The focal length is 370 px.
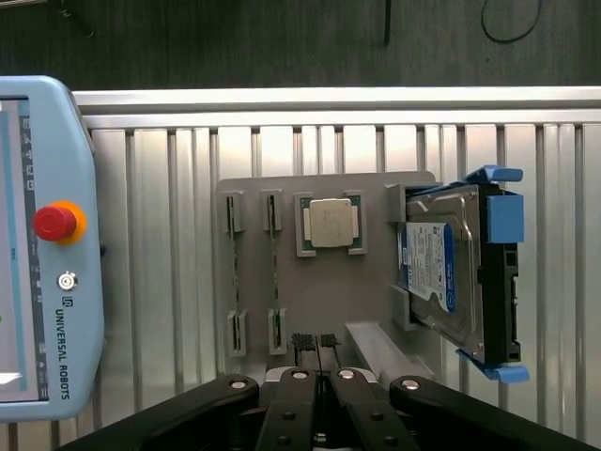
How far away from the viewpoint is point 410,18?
1207mm

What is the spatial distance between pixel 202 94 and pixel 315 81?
0.92 meters

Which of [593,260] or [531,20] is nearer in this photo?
[593,260]

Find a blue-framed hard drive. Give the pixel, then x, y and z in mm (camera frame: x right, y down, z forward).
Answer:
(451, 268), at (97, 25, 237)

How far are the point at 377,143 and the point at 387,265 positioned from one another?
11.9cm

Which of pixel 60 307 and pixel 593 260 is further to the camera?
pixel 593 260

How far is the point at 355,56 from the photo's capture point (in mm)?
1196

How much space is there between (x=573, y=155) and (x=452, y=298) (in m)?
0.25

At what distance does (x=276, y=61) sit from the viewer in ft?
3.88

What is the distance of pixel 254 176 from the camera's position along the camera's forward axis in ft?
1.17

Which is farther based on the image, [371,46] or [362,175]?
[371,46]

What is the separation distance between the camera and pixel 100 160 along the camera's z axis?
1.148ft

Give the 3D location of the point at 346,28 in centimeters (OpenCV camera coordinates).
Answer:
(15.4, -65.5, 119.6)

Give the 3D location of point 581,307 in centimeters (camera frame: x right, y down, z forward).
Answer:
(28.6, 7.9, 37.0)

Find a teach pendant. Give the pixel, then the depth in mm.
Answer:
[38,244], 314 mm

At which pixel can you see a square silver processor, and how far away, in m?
[330,223], 0.334 m

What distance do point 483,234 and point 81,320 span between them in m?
0.32

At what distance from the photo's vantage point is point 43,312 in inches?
12.47

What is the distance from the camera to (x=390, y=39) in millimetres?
1202

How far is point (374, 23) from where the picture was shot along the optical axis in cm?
120.0
